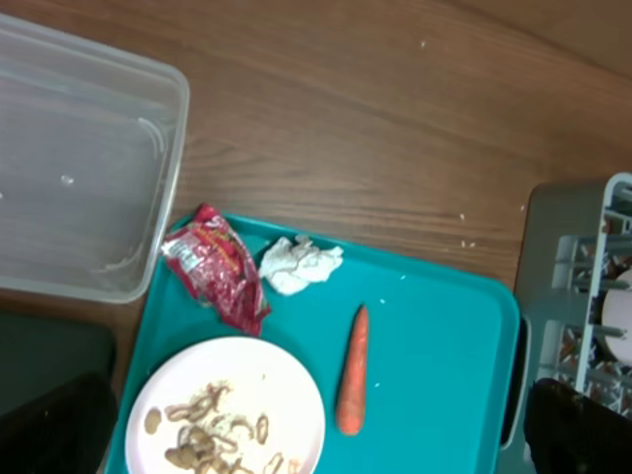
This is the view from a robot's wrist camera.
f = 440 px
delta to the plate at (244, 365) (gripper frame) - 7.5 cm to the left, 22.5 cm down and 25.9 cm forward
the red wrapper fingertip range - 33.3 cm
